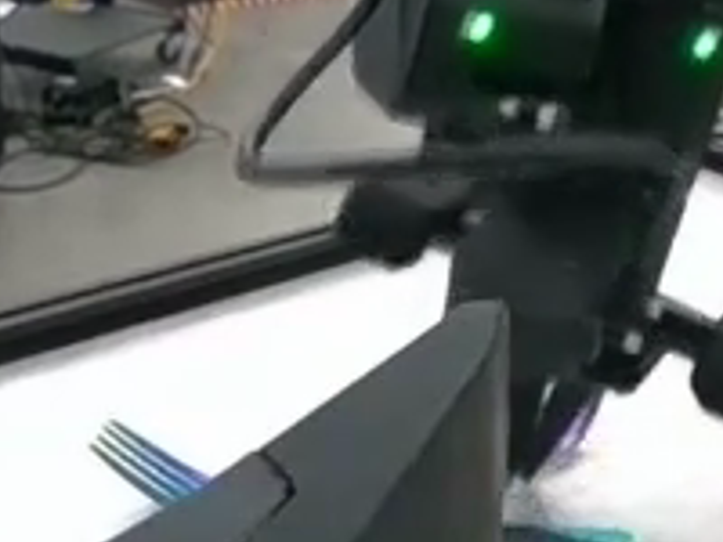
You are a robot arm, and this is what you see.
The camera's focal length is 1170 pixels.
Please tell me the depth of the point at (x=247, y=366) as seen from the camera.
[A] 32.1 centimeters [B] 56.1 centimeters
B
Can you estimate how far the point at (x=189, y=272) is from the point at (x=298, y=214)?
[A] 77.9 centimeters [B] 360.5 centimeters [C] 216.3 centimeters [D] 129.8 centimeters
C
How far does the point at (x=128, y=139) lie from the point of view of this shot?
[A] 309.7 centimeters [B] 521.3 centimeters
A
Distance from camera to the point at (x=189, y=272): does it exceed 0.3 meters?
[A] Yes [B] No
A
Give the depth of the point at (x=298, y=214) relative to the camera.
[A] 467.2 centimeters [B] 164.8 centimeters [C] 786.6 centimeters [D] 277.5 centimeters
D
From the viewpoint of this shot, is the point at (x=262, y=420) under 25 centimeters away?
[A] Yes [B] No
B
